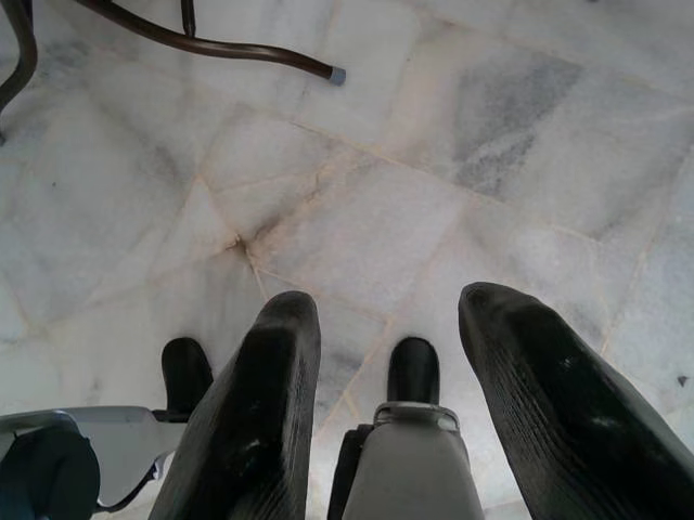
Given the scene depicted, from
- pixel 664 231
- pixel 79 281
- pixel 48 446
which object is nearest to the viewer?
pixel 48 446

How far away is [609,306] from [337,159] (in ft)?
1.49

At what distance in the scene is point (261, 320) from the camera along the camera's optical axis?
0.265ft

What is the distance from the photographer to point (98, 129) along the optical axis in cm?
77.5

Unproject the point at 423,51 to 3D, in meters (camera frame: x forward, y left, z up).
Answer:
(0.711, -0.121, 0.337)

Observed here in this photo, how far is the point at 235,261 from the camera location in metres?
0.70

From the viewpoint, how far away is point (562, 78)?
67.7 centimetres

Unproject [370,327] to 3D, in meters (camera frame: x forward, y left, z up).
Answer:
(0.660, -0.032, -0.102)

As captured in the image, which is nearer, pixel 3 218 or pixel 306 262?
pixel 306 262

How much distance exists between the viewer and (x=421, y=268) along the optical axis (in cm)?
66.1

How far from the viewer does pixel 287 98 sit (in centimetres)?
72.7

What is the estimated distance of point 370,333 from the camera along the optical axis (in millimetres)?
658

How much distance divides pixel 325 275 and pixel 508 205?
0.29 meters

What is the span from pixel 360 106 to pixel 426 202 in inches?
7.53

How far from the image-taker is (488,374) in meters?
0.09

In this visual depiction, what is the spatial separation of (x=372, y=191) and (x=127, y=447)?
465 mm

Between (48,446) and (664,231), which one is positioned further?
(664,231)

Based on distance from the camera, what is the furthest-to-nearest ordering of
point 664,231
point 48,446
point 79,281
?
point 79,281 > point 664,231 > point 48,446

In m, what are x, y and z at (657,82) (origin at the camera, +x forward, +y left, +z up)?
(0.661, -0.464, 0.266)

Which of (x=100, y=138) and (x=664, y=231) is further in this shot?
(x=100, y=138)

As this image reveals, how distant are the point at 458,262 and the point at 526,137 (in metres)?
0.22

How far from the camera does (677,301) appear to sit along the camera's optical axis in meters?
0.62

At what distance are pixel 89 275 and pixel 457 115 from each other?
0.65 metres
